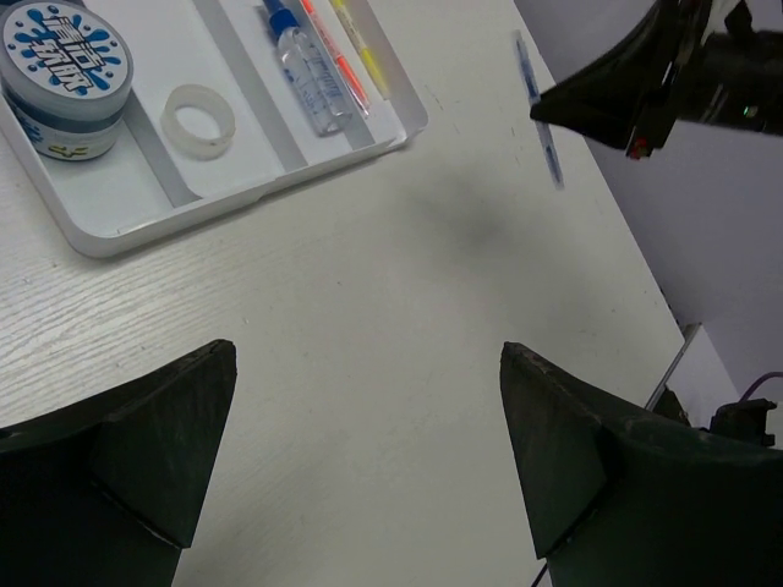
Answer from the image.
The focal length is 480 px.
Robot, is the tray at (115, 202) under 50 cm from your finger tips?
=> yes
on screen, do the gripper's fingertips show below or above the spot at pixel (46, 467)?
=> above
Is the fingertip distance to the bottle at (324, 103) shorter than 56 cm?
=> yes
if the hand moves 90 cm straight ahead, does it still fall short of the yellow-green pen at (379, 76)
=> no
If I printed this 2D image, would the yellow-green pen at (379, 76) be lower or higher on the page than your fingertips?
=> higher
